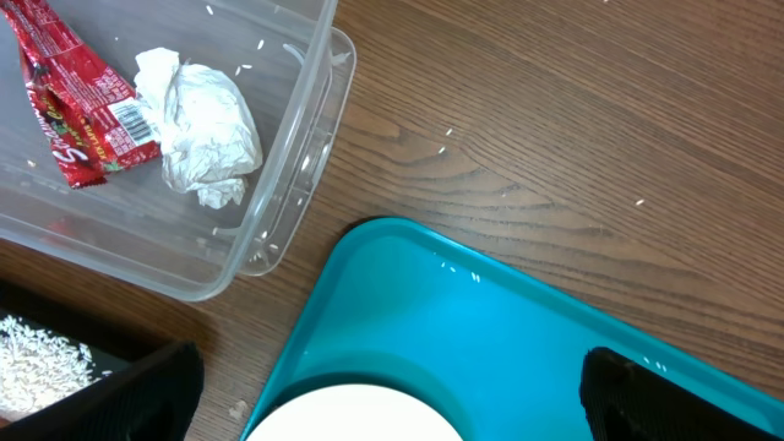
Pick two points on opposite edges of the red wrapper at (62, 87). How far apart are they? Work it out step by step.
Real size ≈ 5.1 cm
Opposite edges: (31, 101), (108, 67)
Size in pixels = √((108 - 31)² + (101 - 67)²) = 84 px
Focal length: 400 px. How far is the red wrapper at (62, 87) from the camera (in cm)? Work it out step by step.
Depth = focal length × real size / size in pixels = 400 × 5.1 / 84 = 24.3 cm
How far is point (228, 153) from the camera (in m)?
0.26
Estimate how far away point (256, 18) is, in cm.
28.6
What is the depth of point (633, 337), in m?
0.31
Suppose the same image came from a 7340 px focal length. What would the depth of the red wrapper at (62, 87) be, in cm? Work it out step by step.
Depth = focal length × real size / size in pixels = 7340 × 5.1 / 84 = 445.6 cm
